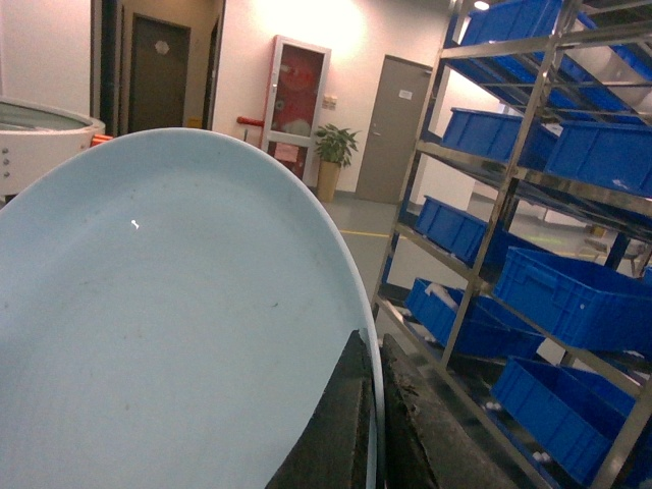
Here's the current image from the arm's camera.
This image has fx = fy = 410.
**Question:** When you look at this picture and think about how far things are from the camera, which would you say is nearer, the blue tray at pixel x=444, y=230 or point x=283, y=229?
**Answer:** Point x=283, y=229.

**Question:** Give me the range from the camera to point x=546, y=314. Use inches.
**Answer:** 46.4 in.

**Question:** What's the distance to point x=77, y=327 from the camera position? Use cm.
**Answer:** 14.5 cm.

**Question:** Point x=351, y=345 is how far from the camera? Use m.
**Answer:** 0.088 m.

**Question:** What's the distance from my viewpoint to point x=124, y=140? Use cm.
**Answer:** 14.0 cm.

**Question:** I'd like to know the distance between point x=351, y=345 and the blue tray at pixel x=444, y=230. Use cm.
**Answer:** 187.7 cm.

